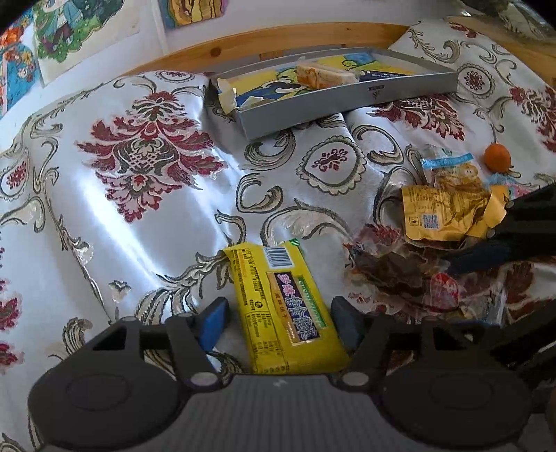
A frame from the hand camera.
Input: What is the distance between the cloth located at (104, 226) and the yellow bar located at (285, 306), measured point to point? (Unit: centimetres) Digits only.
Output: 13.4
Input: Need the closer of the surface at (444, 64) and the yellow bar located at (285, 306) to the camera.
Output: yellow bar located at (285, 306)
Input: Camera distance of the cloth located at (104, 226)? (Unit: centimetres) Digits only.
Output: 15.0
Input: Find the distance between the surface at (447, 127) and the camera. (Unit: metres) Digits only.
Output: 0.239
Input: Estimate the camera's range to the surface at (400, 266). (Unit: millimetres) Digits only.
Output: 149
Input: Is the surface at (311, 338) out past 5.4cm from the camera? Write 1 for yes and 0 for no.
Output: 1
